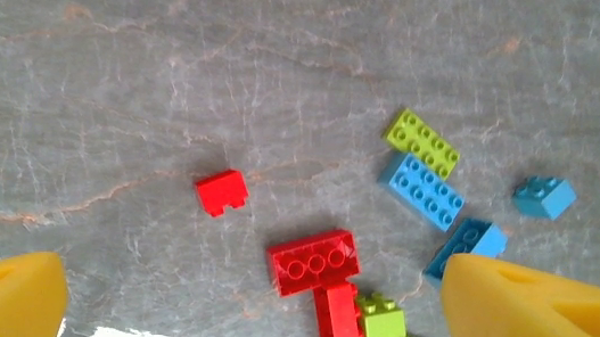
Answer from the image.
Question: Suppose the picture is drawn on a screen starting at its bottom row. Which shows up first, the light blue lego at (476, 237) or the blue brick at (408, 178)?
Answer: the light blue lego

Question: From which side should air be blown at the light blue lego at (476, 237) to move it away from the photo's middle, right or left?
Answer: left

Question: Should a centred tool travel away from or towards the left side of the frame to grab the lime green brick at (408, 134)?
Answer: away from

